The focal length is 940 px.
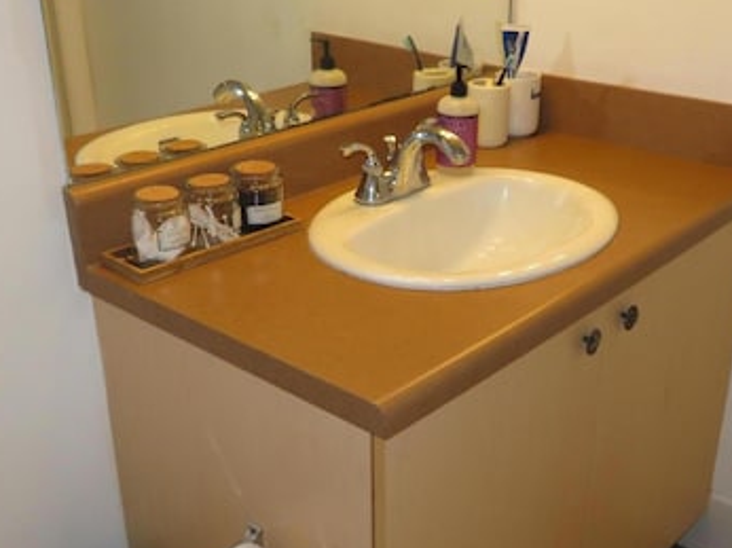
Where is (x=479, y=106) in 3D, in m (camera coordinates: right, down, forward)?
(0.21, -0.30, 1.70)

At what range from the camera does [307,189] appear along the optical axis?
153 centimetres

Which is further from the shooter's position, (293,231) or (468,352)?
(293,231)

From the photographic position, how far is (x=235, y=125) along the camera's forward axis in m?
1.46

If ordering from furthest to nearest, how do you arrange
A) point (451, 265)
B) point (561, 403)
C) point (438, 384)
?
point (451, 265) → point (561, 403) → point (438, 384)

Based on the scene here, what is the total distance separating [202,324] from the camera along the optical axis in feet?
3.68

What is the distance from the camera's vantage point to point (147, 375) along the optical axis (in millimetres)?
1296

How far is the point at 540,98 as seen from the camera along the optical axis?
182 centimetres

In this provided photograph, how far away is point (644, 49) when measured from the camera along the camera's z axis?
1687 mm

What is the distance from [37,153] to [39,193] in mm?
54

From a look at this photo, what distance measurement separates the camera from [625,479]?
1.51 metres

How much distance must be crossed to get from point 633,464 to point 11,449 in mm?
958

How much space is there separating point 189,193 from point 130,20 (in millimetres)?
250

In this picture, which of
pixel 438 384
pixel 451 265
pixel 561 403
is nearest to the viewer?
pixel 438 384

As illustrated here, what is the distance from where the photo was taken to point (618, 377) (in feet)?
4.53

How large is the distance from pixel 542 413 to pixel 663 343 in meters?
0.36

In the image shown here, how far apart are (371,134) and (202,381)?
0.61m

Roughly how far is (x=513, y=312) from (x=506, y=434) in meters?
0.16

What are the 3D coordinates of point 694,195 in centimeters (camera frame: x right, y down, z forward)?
(54, -13, 152)

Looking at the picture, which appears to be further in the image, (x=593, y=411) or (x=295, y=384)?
(x=593, y=411)

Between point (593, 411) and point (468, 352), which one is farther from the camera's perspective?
point (593, 411)

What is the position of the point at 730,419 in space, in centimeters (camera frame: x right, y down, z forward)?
(72, 29, 181)

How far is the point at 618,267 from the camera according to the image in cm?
126
